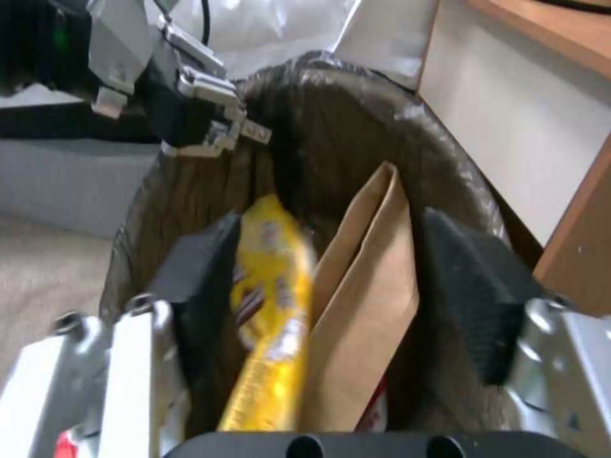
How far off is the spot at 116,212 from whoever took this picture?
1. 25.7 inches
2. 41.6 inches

1. 25.7 inches

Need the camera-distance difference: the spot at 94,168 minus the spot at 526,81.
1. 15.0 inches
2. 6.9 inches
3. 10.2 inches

3. 10.2 inches

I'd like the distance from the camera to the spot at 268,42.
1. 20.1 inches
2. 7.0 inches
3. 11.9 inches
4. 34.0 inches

1. 20.1 inches

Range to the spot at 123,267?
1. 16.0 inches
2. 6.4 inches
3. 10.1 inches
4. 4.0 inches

3. 10.1 inches

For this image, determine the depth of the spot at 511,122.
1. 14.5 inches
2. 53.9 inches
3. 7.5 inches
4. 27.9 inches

1. 14.5 inches

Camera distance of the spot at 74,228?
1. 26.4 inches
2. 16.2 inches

1. 26.4 inches

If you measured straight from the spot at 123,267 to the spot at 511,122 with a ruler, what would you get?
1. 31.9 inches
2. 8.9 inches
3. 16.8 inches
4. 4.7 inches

3. 16.8 inches

